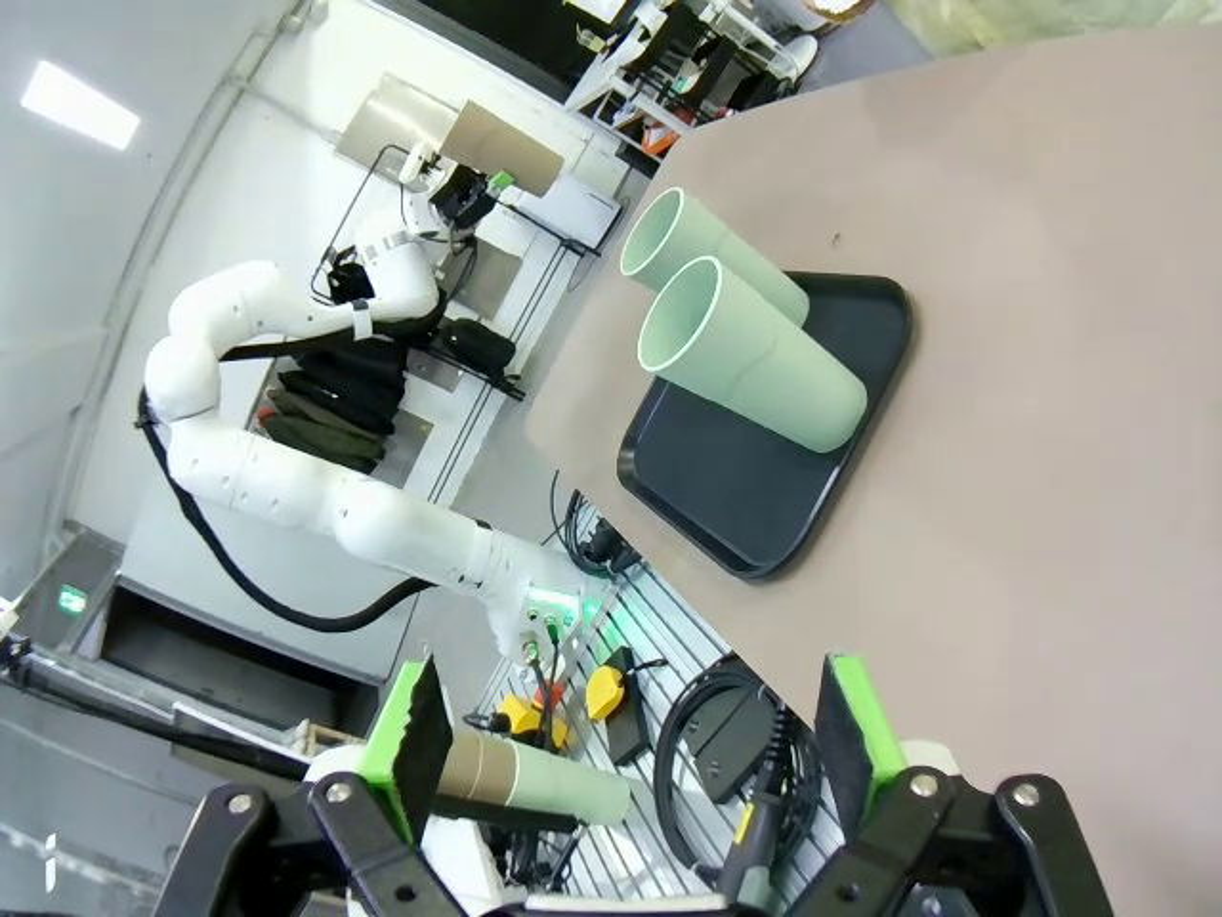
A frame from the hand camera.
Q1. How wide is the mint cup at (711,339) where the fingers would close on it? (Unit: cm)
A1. 7.1

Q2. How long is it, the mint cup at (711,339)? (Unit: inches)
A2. 6.8

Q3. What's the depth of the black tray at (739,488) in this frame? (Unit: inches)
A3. 23.1

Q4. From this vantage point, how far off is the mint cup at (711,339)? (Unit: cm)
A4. 41.7

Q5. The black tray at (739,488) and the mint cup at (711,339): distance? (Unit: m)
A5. 0.200

